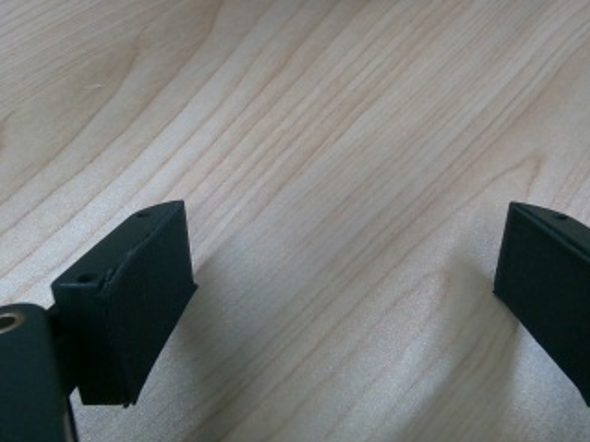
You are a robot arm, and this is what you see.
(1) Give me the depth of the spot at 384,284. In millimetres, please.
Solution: 102 mm
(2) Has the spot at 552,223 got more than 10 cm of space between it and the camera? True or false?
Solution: false
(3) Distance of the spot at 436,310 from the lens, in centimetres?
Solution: 9.9 cm
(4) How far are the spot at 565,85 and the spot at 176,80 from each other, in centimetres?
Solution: 13.0 cm
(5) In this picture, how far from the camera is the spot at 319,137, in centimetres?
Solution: 12.3 cm
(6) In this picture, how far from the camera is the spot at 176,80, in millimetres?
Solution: 136 mm
